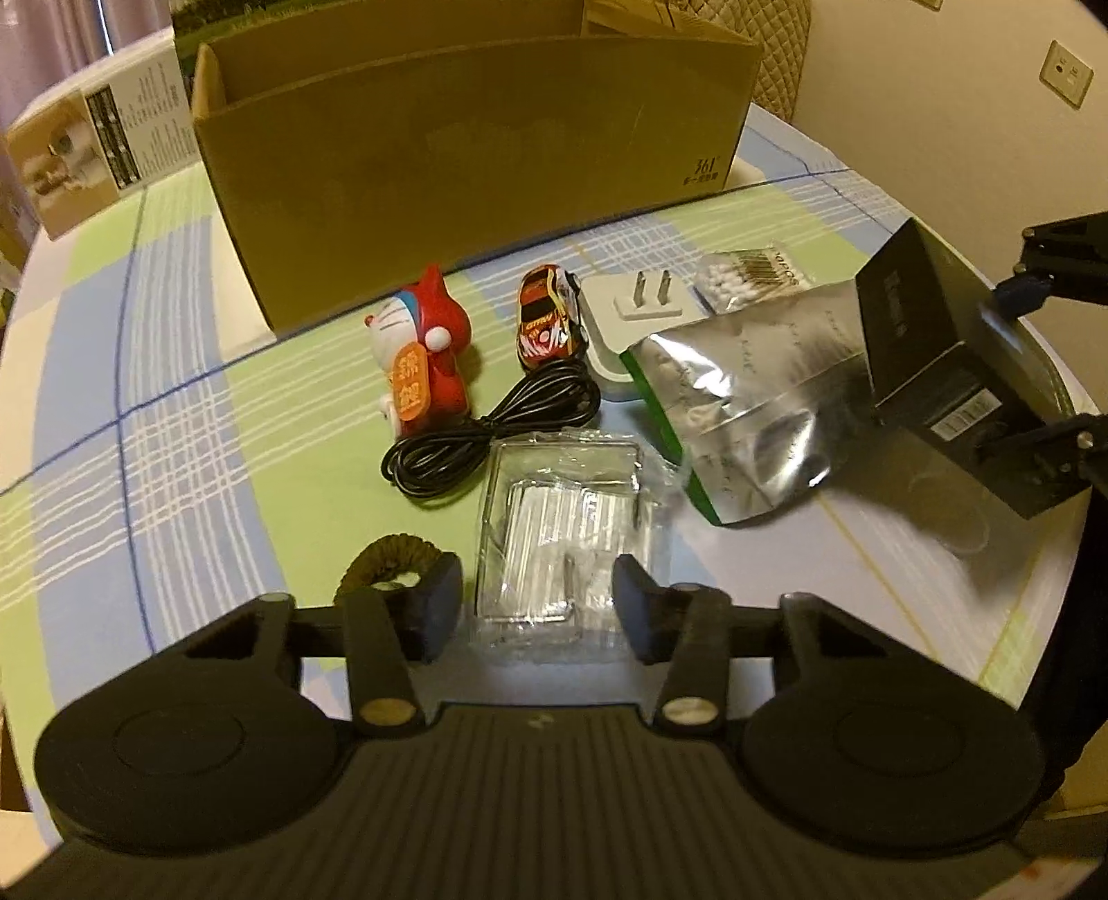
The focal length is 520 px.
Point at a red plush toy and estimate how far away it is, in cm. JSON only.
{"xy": [417, 329], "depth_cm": 20.5}
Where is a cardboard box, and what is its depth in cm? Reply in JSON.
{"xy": [374, 142], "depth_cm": 19.3}
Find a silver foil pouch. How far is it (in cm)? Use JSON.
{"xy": [763, 398], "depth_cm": 18.8}
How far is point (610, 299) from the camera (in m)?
0.239
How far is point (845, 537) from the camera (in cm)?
20.6
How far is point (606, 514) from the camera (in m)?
0.181
